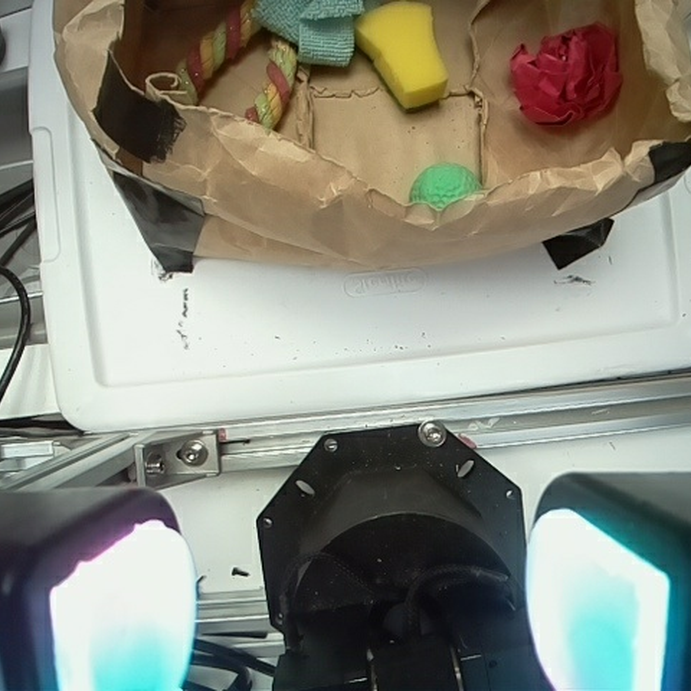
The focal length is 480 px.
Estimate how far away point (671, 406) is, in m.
0.29
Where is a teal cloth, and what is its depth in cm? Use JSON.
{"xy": [317, 25], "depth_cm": 25.9}
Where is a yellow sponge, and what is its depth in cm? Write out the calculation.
Location: (393, 32)
Endpoints: (373, 62), (436, 46)
Span in the image = sqrt((436 - 373)**2 + (62 - 46)**2) = 65 px
Actual span ~ 3.7 cm
Distance from the camera = focal length * actual span / span in the image = 480 * 3.7 / 65 = 27.3 cm
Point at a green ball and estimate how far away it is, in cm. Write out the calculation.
Location: (442, 183)
Endpoints: (410, 200), (470, 170)
Span in the image = sqrt((470 - 410)**2 + (200 - 170)**2) = 67 px
Actual span ~ 3.6 cm
Distance from the camera = focal length * actual span / span in the image = 480 * 3.6 / 67 = 25.8 cm
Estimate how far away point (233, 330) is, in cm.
29.2
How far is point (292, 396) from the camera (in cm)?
29.1
